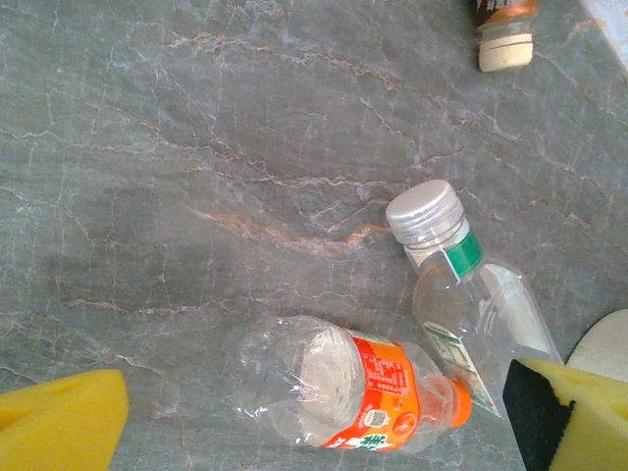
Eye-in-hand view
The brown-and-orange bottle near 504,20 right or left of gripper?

right

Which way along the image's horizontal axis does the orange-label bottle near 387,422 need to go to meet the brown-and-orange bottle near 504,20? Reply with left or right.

right

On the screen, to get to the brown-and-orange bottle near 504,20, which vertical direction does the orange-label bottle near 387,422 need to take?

up

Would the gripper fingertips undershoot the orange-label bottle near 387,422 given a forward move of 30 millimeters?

yes

